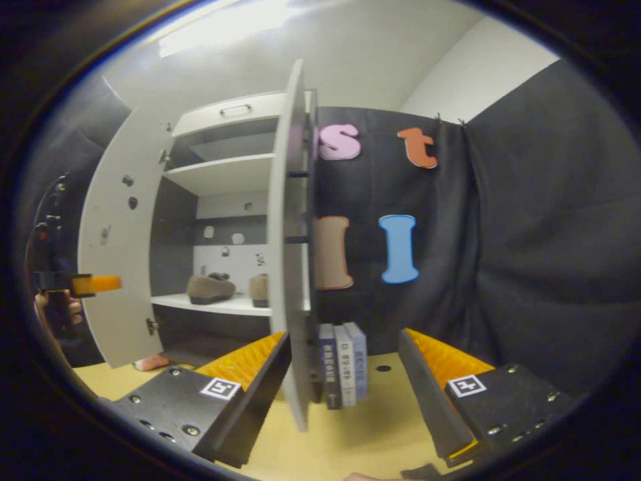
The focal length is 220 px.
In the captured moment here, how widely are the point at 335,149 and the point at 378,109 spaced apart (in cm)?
42.8

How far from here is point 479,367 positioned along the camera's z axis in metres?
0.07

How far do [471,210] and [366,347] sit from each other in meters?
0.89

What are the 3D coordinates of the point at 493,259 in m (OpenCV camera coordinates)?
(0.770, 0.093, 0.720)

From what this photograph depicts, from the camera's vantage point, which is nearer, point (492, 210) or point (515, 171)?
point (515, 171)

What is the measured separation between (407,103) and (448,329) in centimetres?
244.7

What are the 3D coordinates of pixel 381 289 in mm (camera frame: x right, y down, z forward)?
(249, 230, 827)

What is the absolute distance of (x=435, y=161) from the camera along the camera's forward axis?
876 millimetres

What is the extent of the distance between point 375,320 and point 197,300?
2.237 feet

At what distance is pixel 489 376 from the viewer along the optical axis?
2.03 inches

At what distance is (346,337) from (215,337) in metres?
0.54

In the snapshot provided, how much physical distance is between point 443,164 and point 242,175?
910mm

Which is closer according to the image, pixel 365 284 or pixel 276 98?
pixel 276 98

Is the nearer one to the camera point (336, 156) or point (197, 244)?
point (197, 244)

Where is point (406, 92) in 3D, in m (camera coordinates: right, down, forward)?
(0.886, -1.895, 1.690)

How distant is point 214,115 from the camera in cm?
57.0

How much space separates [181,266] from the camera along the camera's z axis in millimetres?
685

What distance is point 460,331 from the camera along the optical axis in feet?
2.63

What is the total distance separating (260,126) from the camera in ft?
1.99

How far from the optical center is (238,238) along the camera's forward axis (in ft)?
2.57

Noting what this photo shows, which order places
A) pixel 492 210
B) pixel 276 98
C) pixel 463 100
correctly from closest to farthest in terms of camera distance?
pixel 276 98, pixel 492 210, pixel 463 100

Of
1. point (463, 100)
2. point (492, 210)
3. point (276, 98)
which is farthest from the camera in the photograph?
point (463, 100)

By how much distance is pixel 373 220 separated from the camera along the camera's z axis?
85.6 cm
